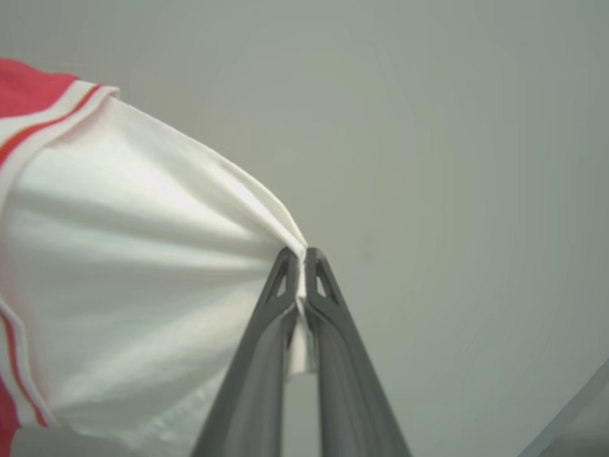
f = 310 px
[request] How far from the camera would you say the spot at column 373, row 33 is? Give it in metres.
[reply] About 0.219 metres
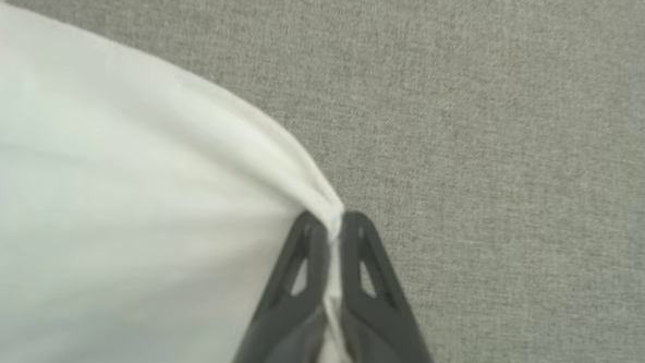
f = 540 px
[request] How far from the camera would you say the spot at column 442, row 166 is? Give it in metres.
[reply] About 0.189 metres
